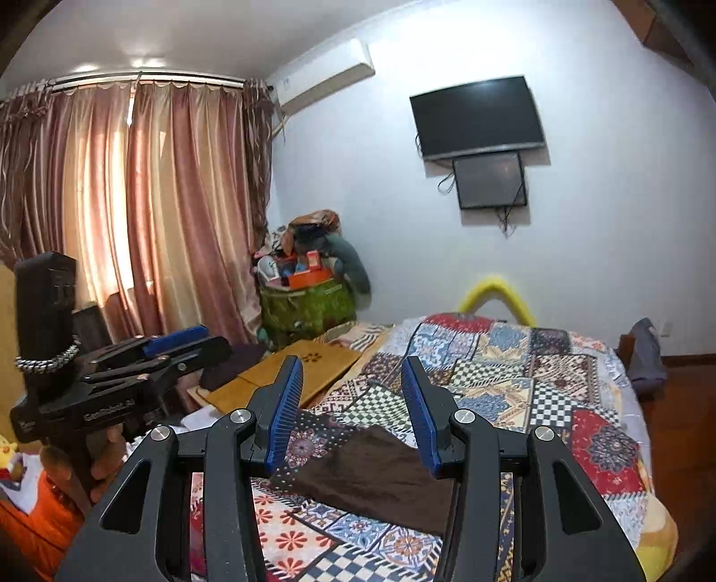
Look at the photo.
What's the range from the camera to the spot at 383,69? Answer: 1.41 metres
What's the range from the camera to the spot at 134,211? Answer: 1.31 metres
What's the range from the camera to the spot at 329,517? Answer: 0.28 metres
